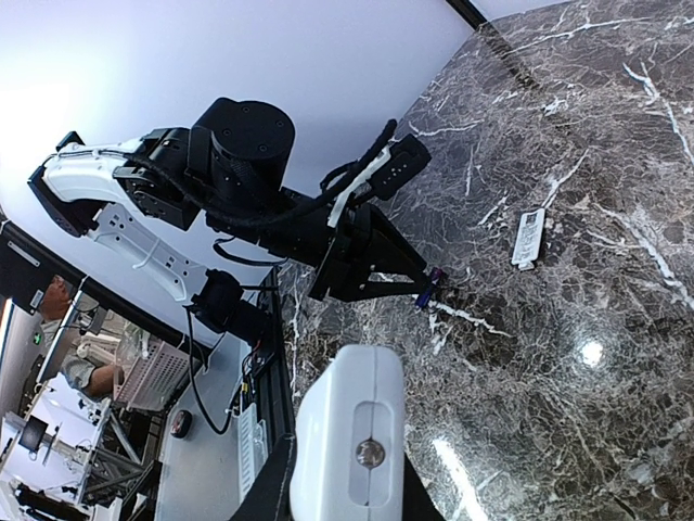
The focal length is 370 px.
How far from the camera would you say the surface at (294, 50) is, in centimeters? About 64.5 centimeters
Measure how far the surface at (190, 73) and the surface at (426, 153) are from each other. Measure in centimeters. About 57.7 centimeters
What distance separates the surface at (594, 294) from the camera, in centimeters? About 20.2 centimeters
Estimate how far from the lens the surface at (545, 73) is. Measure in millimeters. About 369 millimeters
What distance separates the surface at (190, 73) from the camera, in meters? About 0.624 meters
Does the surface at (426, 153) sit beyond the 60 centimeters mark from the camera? No
